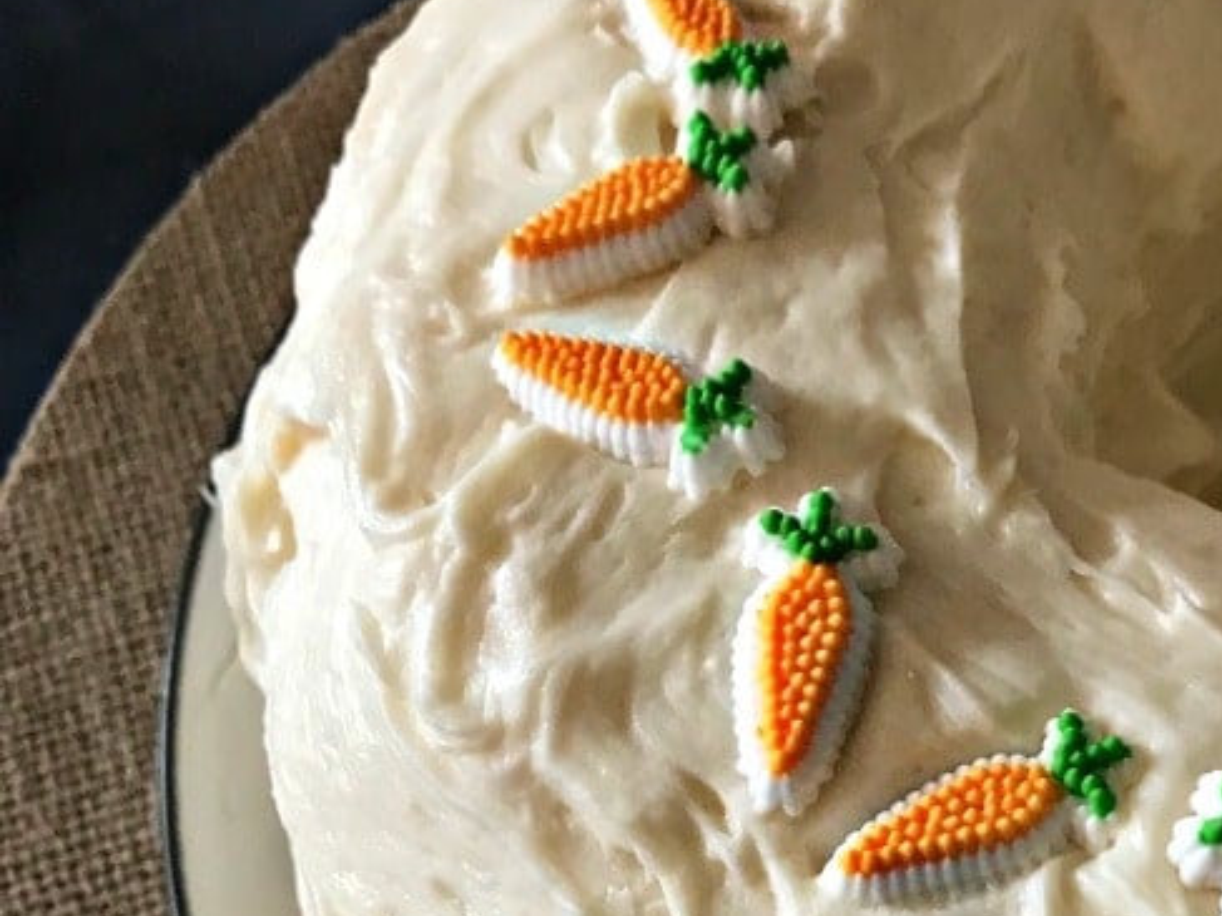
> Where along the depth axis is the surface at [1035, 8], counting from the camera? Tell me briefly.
Depth: 36.0 cm.
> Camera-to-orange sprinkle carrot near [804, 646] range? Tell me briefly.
Estimated at 31.9 cm.
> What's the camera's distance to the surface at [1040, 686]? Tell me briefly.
32.4 cm from the camera.
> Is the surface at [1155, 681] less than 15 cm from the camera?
No
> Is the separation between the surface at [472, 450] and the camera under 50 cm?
Yes
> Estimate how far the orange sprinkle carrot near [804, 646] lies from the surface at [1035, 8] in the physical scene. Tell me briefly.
They're about 8.4 cm apart.
